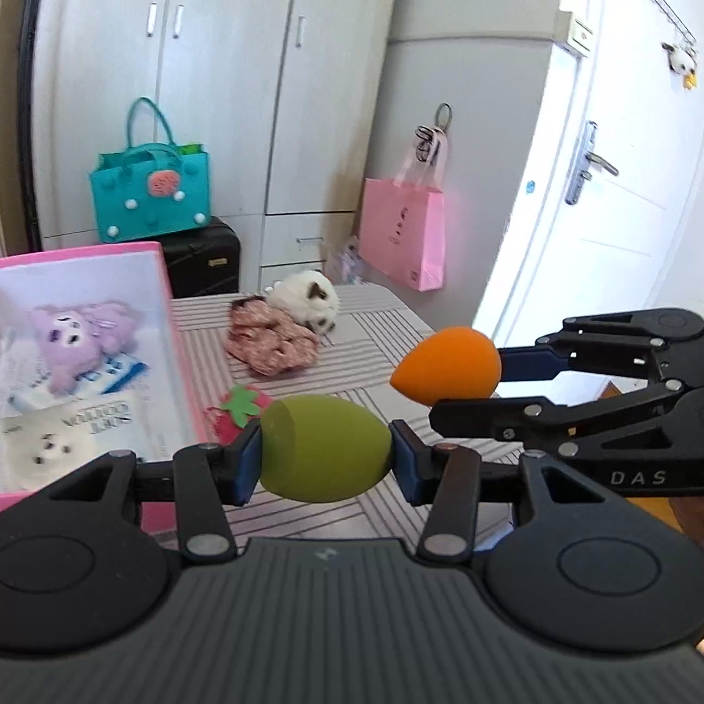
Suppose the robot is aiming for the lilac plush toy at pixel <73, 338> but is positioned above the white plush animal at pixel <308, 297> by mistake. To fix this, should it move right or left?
left
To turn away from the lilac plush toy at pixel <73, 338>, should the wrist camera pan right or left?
right
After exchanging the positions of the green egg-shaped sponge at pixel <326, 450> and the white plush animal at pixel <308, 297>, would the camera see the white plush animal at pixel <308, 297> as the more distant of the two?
no
